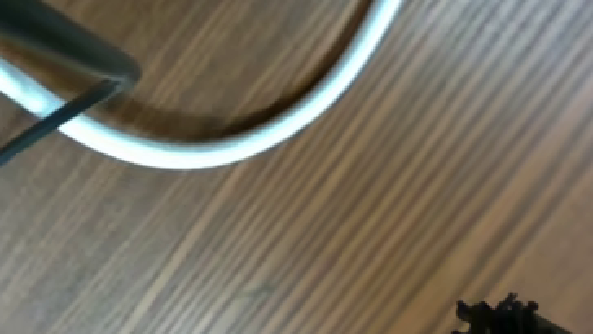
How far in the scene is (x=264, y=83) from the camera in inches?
6.78

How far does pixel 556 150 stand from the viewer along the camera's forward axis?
233 mm

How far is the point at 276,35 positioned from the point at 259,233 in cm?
7.2

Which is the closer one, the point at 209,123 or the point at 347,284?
the point at 209,123

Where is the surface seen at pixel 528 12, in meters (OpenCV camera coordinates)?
(0.084, -0.057, 0.200)

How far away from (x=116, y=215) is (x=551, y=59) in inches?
6.79

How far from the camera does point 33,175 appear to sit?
15.5 cm

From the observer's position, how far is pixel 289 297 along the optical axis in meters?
0.211

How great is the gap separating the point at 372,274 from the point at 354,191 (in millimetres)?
40

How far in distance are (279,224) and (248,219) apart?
0.012m

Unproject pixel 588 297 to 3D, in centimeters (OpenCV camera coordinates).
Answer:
(14.1, 6.3, 28.0)

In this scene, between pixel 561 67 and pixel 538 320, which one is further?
pixel 561 67

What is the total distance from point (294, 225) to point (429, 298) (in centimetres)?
7.9

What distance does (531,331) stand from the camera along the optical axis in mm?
89

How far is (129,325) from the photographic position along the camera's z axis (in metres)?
0.189

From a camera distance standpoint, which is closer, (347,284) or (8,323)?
(8,323)

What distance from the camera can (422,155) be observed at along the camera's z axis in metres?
0.208

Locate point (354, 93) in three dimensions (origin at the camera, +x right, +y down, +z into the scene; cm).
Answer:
(2.0, -2.6, 18.7)

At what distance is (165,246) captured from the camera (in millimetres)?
182

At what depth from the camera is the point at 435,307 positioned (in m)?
0.243

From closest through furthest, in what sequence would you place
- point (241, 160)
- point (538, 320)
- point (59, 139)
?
point (538, 320), point (59, 139), point (241, 160)

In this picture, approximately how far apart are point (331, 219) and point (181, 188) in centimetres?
6.0

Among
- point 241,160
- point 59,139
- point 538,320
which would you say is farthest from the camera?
point 241,160
